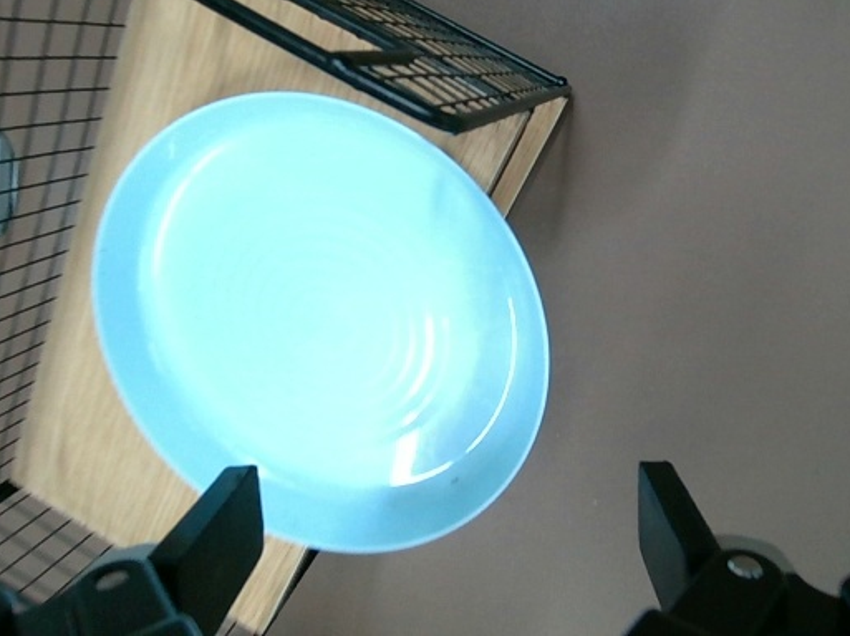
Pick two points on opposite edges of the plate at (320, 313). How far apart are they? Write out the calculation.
Physical size ≈ 18.2 cm
Opposite edges: (111, 196), (531, 444)
Size in pixels = √((531 − 111)² + (444 − 196)²) = 488 px
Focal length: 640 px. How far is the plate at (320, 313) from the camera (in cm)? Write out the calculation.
Distance from the camera = focal length × physical size ÷ size in pixels = 640 × 18.2 ÷ 488 = 23.9 cm
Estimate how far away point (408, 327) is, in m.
0.246
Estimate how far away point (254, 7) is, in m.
0.229
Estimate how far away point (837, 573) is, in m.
0.414
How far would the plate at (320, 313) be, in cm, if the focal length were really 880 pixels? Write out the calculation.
Distance from the camera = focal length × physical size ÷ size in pixels = 880 × 18.2 ÷ 488 = 32.8 cm
